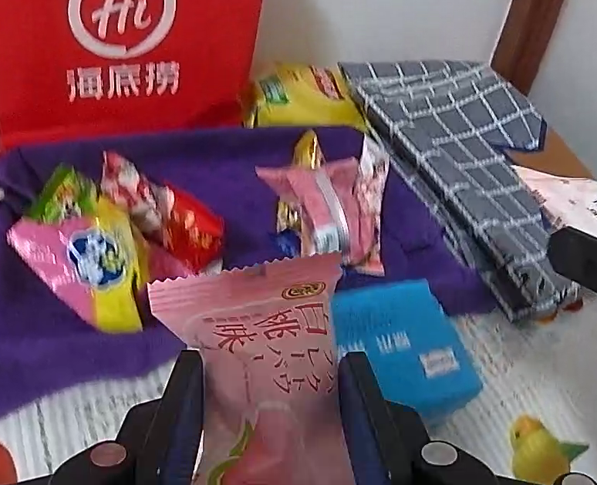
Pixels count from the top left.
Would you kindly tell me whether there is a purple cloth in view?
Yes, there is.

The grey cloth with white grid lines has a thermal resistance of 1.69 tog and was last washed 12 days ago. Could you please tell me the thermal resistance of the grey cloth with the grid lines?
1.69 tog

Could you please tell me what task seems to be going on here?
The gripper seems to be picking up or moving a pink snack packet.

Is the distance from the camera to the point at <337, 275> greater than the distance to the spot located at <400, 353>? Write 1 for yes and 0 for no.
0

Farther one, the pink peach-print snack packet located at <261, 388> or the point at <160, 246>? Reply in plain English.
Ranking the pink peach-print snack packet located at <261, 388> and the point at <160, 246> by depth, the farther comes out as the point at <160, 246>.

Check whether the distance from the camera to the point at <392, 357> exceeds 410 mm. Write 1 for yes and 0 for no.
0

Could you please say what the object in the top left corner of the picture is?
It looks like a red bag with white Chinese characters and a round white logo.

